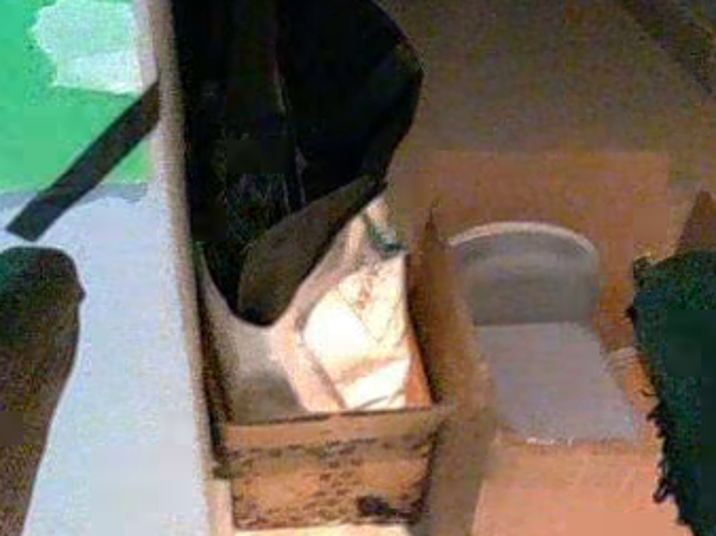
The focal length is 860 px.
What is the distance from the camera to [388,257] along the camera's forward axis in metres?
0.799

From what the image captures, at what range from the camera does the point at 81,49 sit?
34.3cm

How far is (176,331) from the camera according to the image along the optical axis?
48.6 cm

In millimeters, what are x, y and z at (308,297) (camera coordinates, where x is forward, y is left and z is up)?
(734, 43, -24)

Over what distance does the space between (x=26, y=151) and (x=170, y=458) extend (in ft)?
0.874

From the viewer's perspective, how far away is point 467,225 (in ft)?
3.114

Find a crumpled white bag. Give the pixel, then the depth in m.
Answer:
[327,327], 0.762 m

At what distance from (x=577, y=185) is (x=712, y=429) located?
2.868 ft

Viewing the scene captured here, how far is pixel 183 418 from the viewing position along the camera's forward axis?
0.543m

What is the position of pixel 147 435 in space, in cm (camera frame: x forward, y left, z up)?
(54.7, 13.4, -10.6)

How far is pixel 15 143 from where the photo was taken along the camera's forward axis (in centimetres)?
36.8

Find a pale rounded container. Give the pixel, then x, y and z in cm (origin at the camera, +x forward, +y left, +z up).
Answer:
(526,270), at (88.0, -16.8, -0.1)

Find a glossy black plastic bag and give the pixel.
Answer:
(282, 102)

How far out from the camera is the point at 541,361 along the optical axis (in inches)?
34.09

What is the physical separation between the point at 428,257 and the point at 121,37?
1.718 feet

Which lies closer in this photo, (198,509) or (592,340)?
(198,509)

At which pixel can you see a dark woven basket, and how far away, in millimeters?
(327, 454), 817 millimeters

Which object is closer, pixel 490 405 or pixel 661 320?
pixel 661 320

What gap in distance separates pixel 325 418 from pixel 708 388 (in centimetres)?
69.9

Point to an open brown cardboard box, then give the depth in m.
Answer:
(547, 494), 0.735 m

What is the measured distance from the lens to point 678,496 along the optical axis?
96 mm

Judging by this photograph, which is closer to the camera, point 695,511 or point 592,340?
point 695,511
